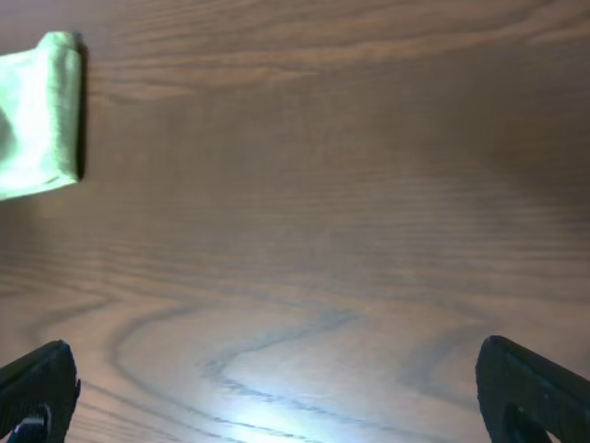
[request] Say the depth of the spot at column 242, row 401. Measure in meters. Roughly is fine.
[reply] Maybe 0.29 m.
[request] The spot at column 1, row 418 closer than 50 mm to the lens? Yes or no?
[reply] no
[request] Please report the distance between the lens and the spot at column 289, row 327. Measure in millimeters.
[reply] About 288 mm.
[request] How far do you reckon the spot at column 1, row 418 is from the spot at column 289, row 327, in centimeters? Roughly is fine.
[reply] They're about 23 cm apart.
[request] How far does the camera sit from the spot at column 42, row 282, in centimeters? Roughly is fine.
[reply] Its depth is about 37 cm.
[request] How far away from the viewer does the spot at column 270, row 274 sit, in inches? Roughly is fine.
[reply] It's 12 in away.
